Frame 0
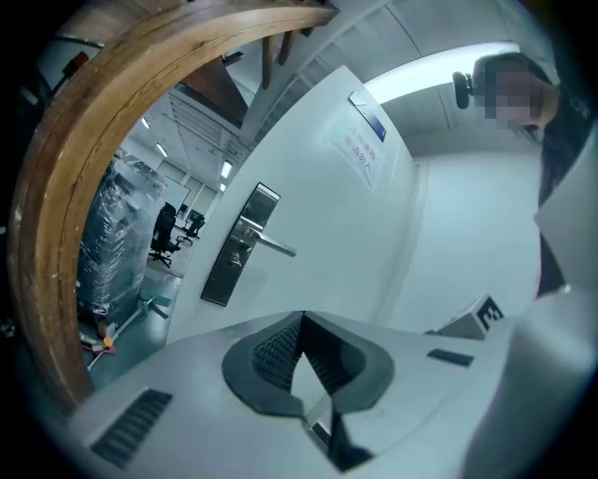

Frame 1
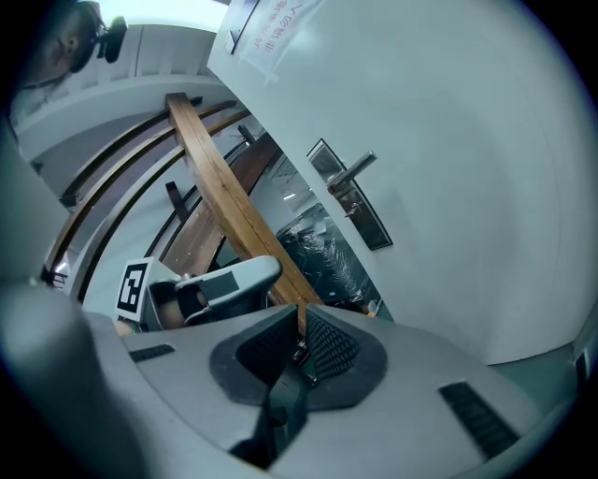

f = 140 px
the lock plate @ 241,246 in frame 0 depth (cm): 34.0
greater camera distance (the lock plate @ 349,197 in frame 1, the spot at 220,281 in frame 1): lock plate @ 349,197 in frame 1
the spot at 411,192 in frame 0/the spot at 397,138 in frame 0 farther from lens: spot at 411,192 in frame 0
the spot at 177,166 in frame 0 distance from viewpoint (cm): 351.8
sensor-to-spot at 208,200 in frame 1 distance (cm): 59.7
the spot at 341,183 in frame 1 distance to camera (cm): 29.8
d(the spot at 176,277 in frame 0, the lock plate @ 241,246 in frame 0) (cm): 238.5
